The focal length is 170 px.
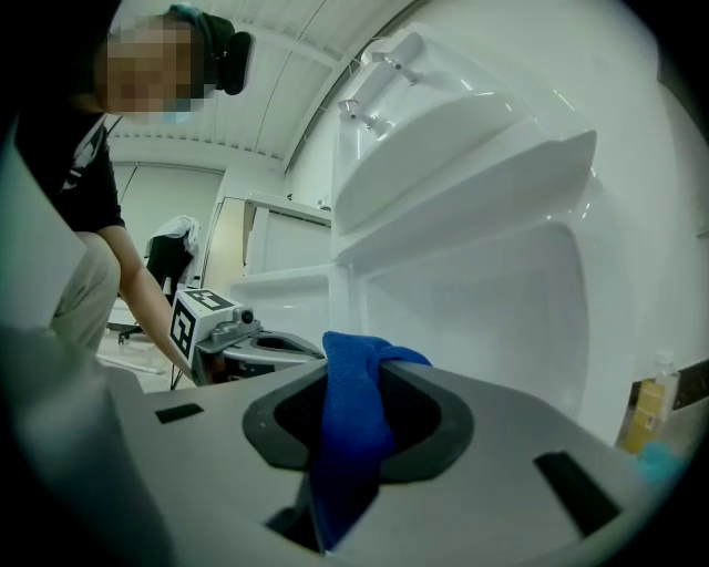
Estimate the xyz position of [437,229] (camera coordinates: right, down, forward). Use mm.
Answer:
(74, -46, 142)

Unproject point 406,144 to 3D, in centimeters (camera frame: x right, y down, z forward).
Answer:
(3.7, -10.3, 10.4)

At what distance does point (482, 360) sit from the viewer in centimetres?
22.7

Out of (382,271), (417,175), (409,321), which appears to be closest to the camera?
(417,175)

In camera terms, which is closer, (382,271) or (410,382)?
(410,382)

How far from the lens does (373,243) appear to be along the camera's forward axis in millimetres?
188

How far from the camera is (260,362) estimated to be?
5.42 inches

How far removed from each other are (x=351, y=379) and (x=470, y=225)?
148 millimetres

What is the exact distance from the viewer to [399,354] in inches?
3.98

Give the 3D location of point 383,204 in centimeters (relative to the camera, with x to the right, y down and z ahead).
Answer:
(2.6, -7.3, 15.3)

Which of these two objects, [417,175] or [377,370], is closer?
[377,370]

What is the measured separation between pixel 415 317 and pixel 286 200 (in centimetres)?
72.2

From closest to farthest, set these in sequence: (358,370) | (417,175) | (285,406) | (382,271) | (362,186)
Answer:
(285,406), (358,370), (417,175), (362,186), (382,271)

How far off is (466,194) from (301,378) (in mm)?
156

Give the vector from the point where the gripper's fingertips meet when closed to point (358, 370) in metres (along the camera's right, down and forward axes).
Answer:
(0.008, -0.001, -0.018)

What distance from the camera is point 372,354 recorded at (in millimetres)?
96

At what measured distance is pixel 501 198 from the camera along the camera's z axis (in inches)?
3.61

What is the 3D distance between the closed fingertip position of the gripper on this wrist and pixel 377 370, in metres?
0.023

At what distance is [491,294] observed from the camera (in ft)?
0.743

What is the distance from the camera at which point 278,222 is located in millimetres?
687

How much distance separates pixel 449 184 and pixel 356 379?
14.0 centimetres

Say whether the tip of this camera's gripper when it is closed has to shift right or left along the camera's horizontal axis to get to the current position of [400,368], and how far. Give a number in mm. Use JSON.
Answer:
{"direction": "right", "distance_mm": 32}

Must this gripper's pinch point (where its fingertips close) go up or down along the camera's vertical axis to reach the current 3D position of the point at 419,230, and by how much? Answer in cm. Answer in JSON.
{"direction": "up", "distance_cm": 10.0}

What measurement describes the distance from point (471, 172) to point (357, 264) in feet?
0.616

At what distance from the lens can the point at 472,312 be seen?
252 millimetres

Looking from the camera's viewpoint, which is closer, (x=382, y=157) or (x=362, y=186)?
(x=382, y=157)

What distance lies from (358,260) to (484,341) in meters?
0.248
